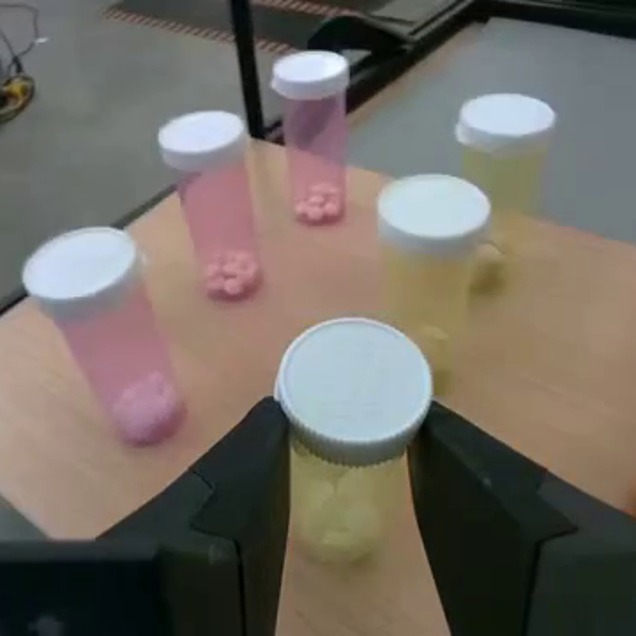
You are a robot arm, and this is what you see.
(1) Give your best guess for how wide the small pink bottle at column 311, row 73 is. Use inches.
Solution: 0.8 inches
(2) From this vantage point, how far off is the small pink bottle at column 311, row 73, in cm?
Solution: 18.6 centimeters
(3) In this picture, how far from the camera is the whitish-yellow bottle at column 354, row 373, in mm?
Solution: 87 millimeters
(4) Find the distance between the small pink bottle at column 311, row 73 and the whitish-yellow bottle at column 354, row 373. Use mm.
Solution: 134 millimeters
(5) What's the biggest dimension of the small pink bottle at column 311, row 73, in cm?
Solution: 5.7 centimeters
